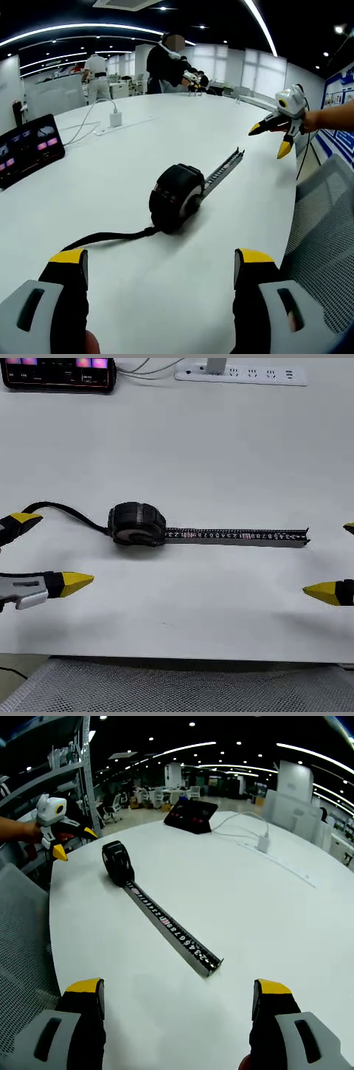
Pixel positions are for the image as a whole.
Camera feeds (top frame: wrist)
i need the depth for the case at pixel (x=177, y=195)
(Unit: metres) about 0.178 metres
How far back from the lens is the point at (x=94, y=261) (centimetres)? about 16.0 centimetres
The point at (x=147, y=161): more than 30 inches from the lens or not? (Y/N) N
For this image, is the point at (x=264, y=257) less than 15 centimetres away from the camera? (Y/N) Y
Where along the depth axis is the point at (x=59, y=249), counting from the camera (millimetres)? about 157 millimetres
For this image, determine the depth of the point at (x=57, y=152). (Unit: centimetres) about 32.8 centimetres
